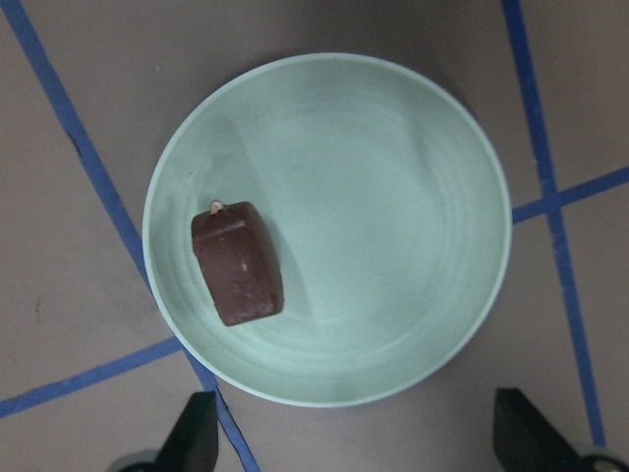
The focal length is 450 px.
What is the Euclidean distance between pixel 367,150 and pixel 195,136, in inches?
3.7 in
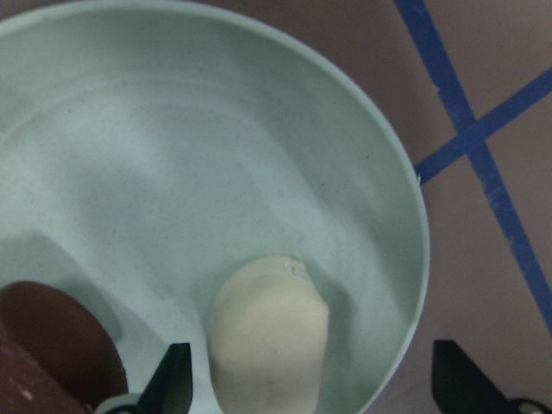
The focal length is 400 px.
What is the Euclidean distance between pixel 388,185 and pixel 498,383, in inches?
6.3 in
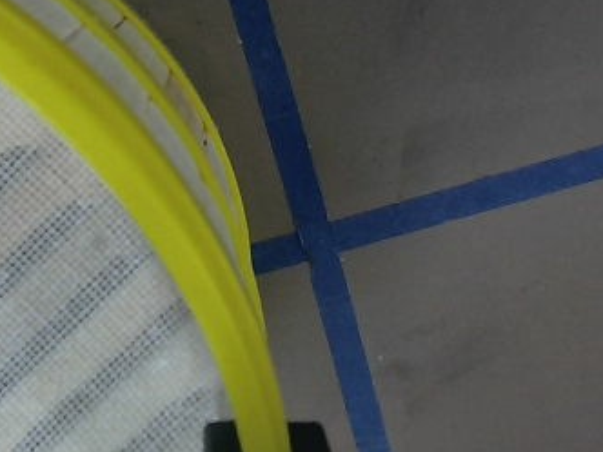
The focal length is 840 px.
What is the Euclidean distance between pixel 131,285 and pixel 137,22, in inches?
3.4 in
